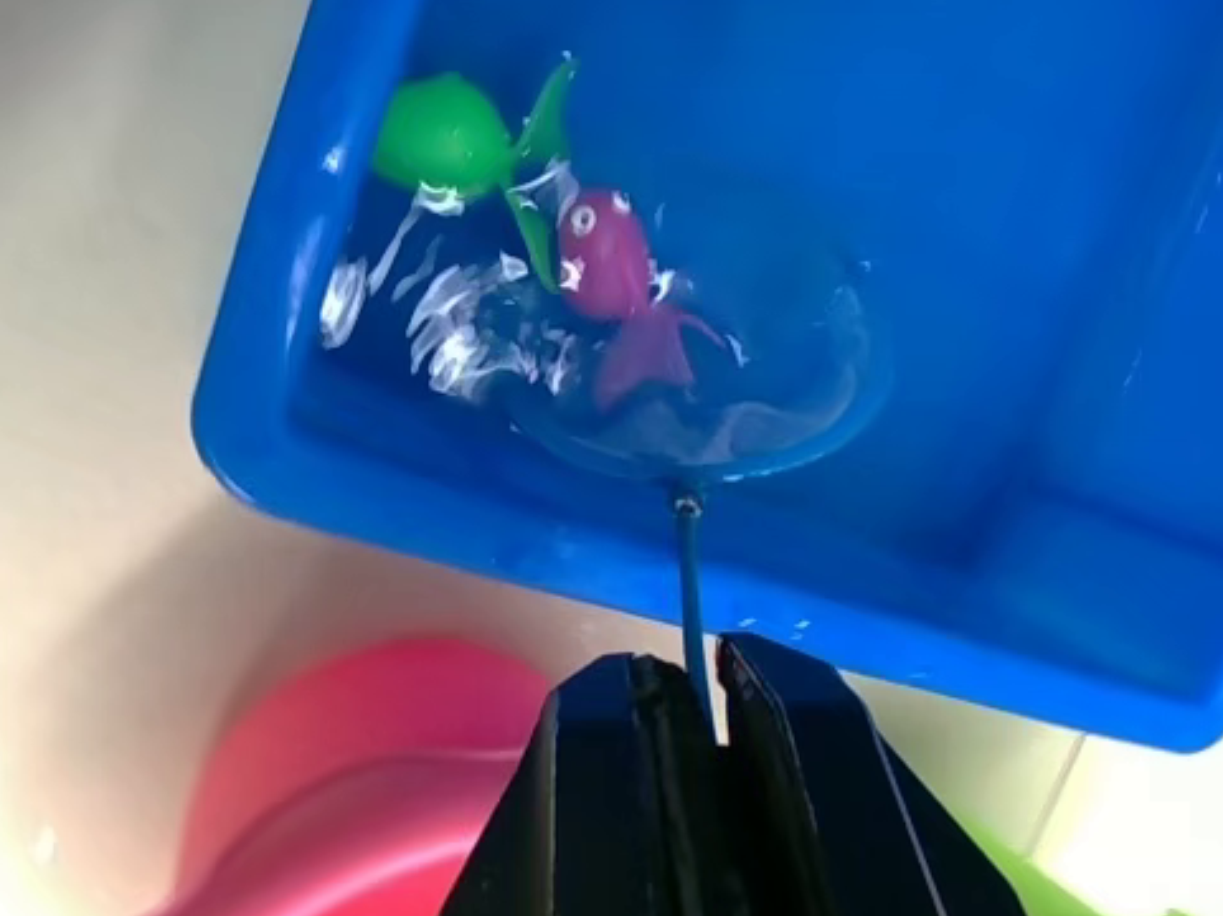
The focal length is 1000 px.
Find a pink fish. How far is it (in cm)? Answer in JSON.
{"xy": [617, 267], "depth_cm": 18.2}
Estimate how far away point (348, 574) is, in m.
0.214
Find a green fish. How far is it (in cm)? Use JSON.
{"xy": [447, 130], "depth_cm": 16.5}
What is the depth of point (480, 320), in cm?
17.9
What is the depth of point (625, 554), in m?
0.138
